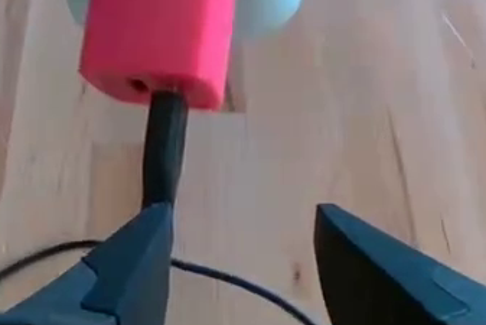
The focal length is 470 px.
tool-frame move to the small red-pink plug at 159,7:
2 centimeters to the left; 5 centimeters up; 2 centimeters forward
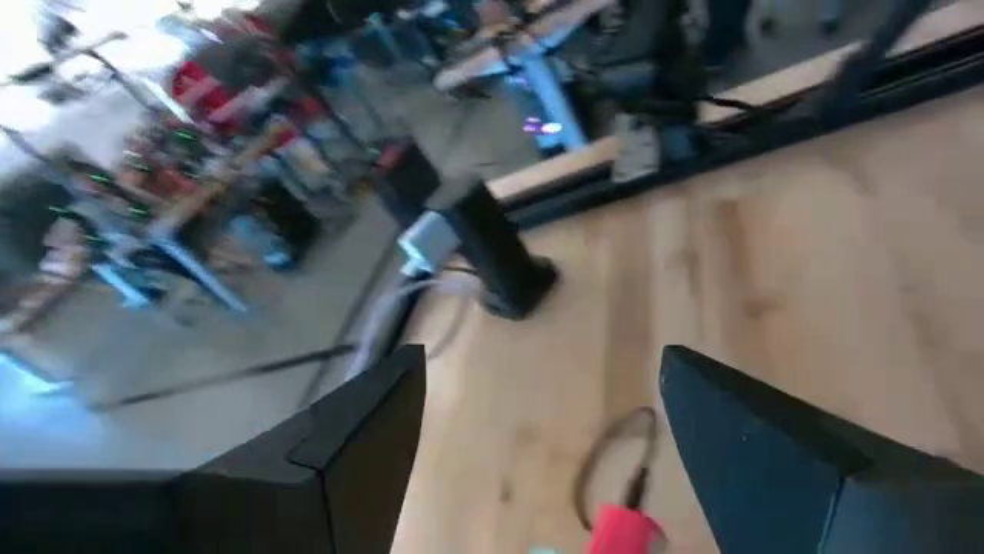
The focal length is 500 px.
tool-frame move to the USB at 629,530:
6 centimeters to the right; 15 centimeters down; 10 centimeters forward
